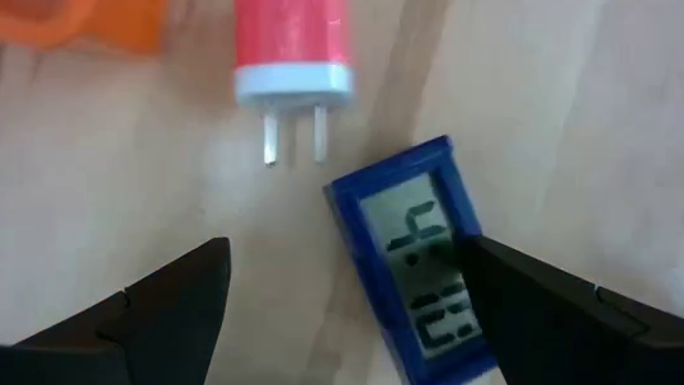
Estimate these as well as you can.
### Depth check: which is nearer the camera, the point at (x=508, y=183) or the pink plug seen at (x=292, y=37)? Reply in plain English.
Between the point at (x=508, y=183) and the pink plug seen at (x=292, y=37), the one that comes first in depth is the pink plug seen at (x=292, y=37).

### I'd like the distance from the camera to the small blue clock seen at (x=433, y=264). Give it in centimeters. Reply in plain English.
Along the camera's viewing axis, the small blue clock seen at (x=433, y=264) is 11cm out.

### Determine the distance from the small blue clock seen at (x=433, y=264) to the pink plug seen at (x=292, y=37). Give it in centimeters. Reply in plain English.
A string stretched from the small blue clock seen at (x=433, y=264) to the pink plug seen at (x=292, y=37) would measure 7cm.

